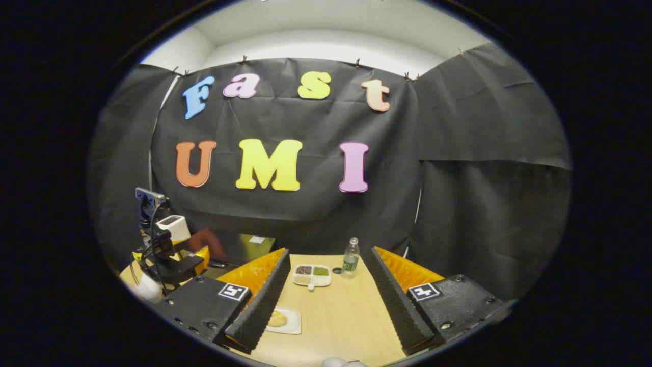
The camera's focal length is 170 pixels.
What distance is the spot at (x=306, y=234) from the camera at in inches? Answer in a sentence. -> The spot at (x=306, y=234) lies at roughly 34.3 inches from the camera.
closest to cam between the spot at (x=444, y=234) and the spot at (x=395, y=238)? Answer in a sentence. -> The spot at (x=444, y=234) and the spot at (x=395, y=238) differ in depth, and the closer of them is the spot at (x=444, y=234).
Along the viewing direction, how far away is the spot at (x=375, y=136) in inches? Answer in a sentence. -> Along the camera's viewing axis, the spot at (x=375, y=136) is 33.9 inches out.
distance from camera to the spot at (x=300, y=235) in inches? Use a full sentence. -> The camera's distance to the spot at (x=300, y=235) comes out to 34.1 inches.
